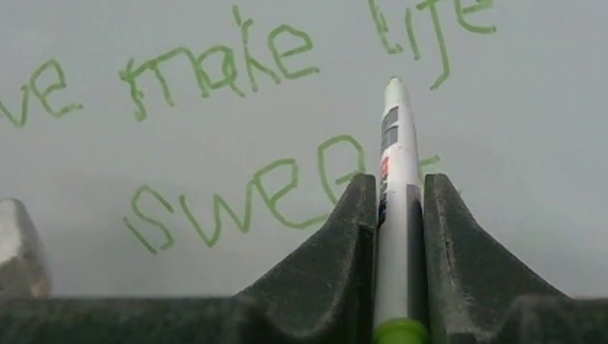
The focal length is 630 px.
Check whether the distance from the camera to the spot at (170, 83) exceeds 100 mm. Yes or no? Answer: Yes
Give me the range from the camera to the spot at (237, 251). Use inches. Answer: 15 in
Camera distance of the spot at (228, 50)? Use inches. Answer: 13 in
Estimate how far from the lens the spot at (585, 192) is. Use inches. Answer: 13 in
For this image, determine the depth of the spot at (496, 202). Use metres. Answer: 0.33 m
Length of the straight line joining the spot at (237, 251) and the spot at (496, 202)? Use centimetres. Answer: 15 cm
